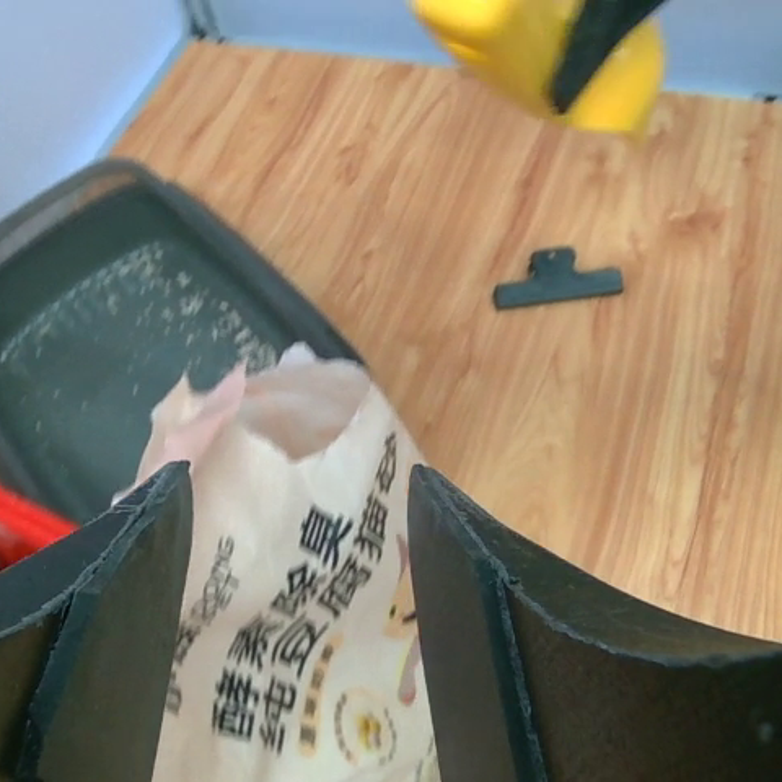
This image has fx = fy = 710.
### How far do the arm's fingertips sit from the bag at pixel x=298, y=704 (cm)? Reply in plain English.
The bag at pixel x=298, y=704 is 19.8 cm away.

### How far must the arm move sideways so the gripper is aligned with the yellow scoop (cm)? Reply in plain English.
It's 5.7 cm right.

### What is the projected distance from the fingertips to the yellow scoop along the approach direction (cm)? Reply in plain English.
10.1 cm along the approach axis.

